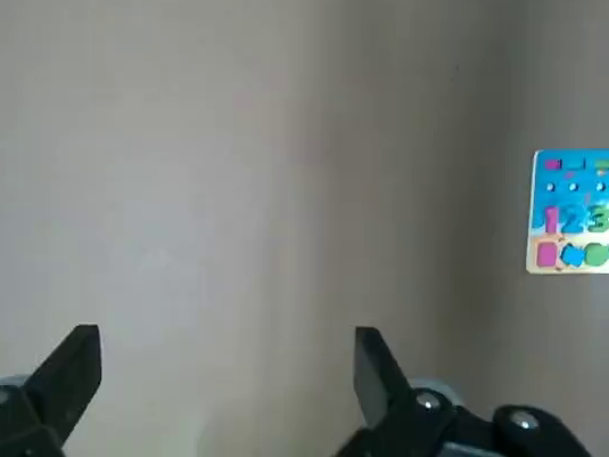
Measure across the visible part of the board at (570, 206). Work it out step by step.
Physical span ≈ 17.8 cm
Edges: (570, 149), (570, 272)
Apparent span = 272 - 149 = 123 px
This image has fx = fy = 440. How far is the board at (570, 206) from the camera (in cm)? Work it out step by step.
Distance = focal length * physical span / apparent span = 440 * 17.8 / 123 = 63.7 cm
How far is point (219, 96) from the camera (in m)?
0.61
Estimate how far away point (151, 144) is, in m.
0.62
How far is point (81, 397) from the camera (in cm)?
12.9
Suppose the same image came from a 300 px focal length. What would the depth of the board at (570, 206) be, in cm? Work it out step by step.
Distance = focal length * physical span / apparent span = 300 * 17.8 / 123 = 43.4 cm
